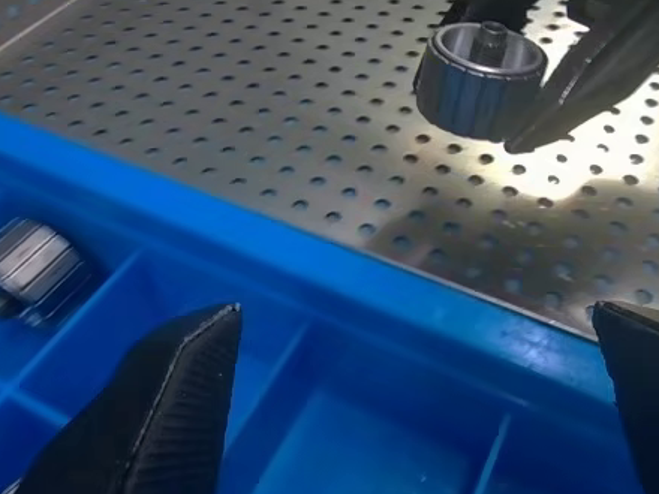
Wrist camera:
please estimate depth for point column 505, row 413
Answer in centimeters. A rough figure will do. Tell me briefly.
From where the picture was taken, point column 505, row 413 is about 14 centimeters away.

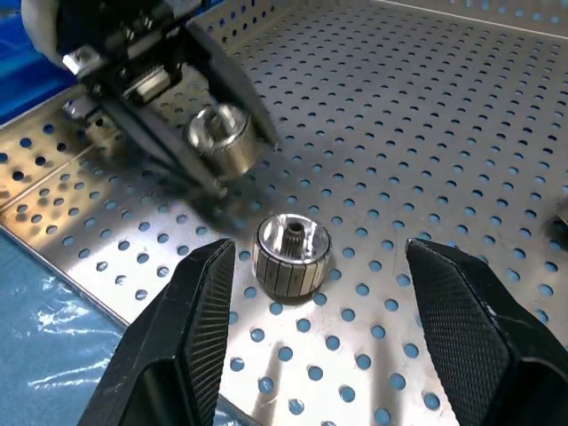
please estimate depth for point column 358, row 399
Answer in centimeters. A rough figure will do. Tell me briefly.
From where the picture was taken, point column 358, row 399 is about 14 centimeters away.

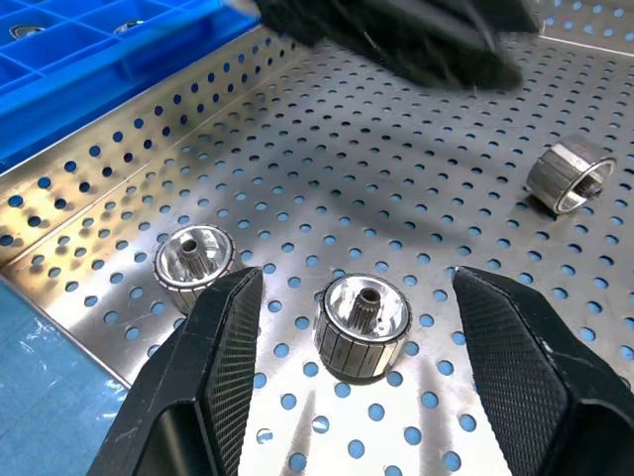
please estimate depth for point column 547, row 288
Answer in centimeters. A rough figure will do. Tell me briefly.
From where the picture was taken, point column 547, row 288 is about 18 centimeters away.

